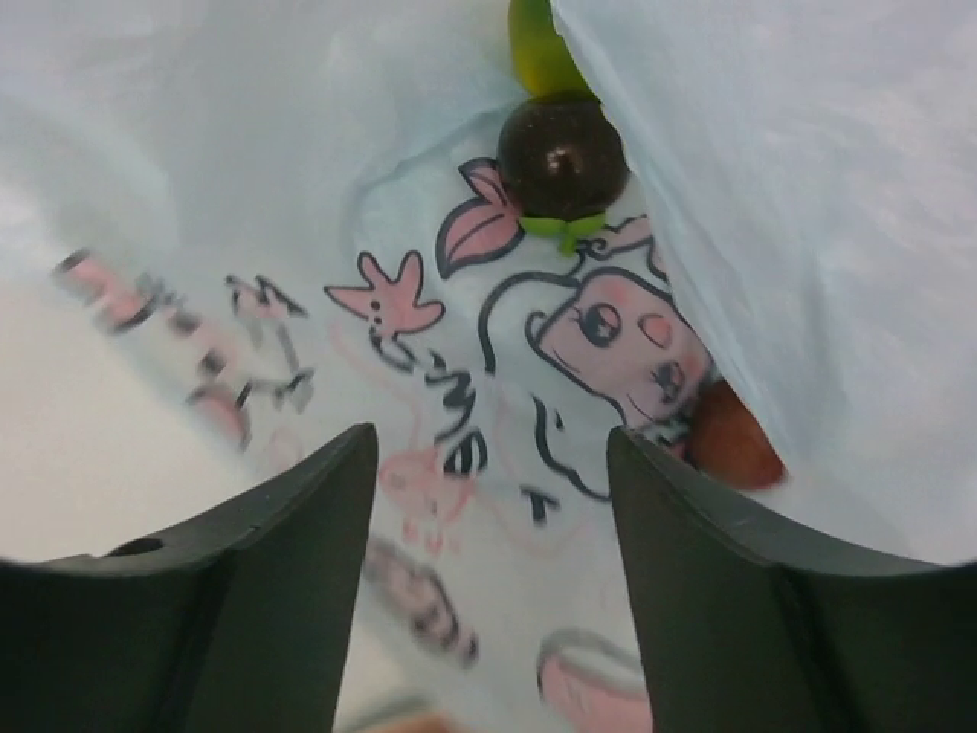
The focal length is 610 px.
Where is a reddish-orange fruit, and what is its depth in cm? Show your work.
Position in the image: (736, 437)
Endpoints: (697, 401), (756, 489)
Size in pixels = √((756 - 697)² + (489 - 401)²) = 106 px
Physical size ≈ 5.5 cm
Distance from the camera = focal length · physical size / size in pixels = 610 · 5.5 / 106 = 31.7 cm
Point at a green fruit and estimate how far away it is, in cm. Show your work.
Position in the image: (539, 46)
Endpoints: (513, 67), (563, 44)
Size in pixels = √((563 - 513)² + (67 - 44)²) = 55 px
Physical size ≈ 3.0 cm
Distance from the camera = focal length · physical size / size in pixels = 610 · 3.0 / 55 = 33.3 cm
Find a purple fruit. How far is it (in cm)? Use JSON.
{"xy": [562, 158], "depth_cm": 30.6}
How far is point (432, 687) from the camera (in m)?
0.292
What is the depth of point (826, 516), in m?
0.345
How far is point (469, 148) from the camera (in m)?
0.331
